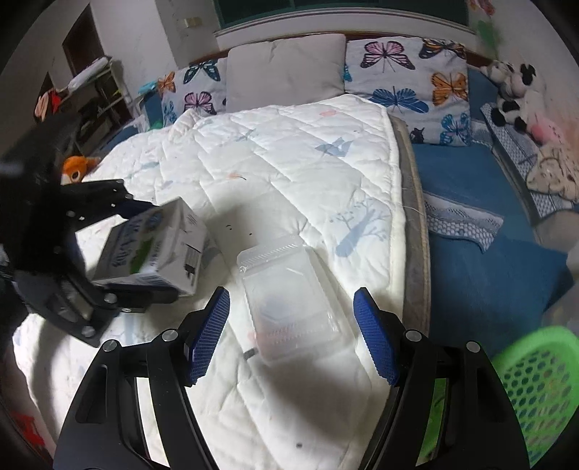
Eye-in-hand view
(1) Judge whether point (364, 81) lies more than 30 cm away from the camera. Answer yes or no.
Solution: Yes.
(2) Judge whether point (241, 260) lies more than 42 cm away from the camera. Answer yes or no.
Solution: No.
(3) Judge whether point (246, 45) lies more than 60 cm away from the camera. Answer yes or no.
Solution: Yes.
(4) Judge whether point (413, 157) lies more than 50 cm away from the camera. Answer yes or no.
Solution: No.
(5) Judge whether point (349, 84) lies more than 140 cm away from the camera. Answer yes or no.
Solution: No.
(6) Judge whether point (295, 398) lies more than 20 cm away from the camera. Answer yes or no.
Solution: No.
